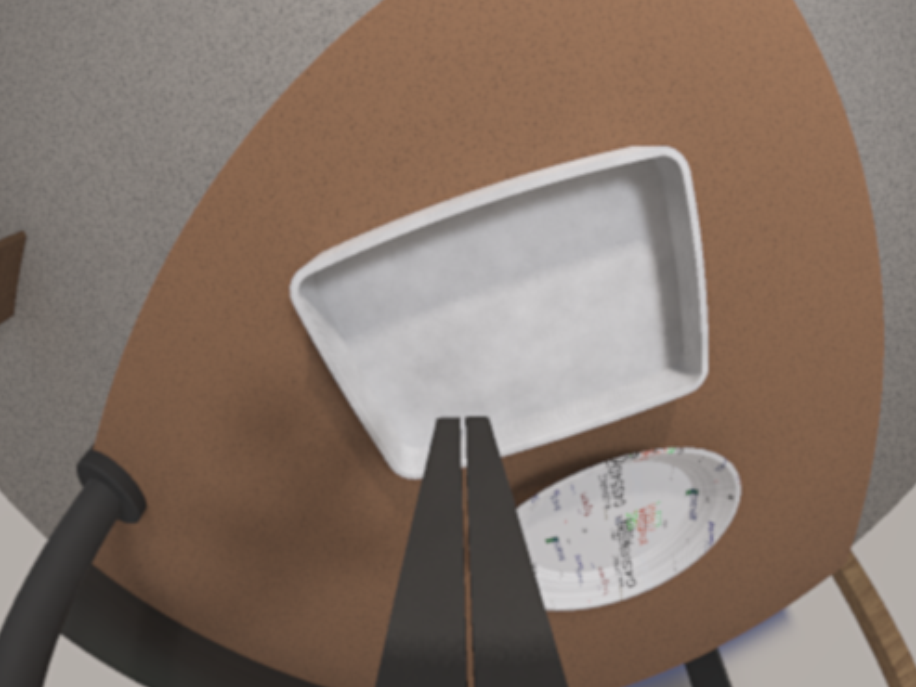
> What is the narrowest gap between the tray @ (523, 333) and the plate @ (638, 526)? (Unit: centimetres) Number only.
3.1
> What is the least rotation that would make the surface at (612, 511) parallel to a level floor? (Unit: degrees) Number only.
0
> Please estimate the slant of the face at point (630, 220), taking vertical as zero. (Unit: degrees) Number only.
90
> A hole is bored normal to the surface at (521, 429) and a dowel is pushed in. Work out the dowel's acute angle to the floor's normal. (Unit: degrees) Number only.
89
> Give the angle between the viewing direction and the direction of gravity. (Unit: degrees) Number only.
27
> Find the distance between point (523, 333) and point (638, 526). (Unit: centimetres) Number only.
22.3
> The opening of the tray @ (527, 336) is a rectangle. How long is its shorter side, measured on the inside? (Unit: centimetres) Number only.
12.7
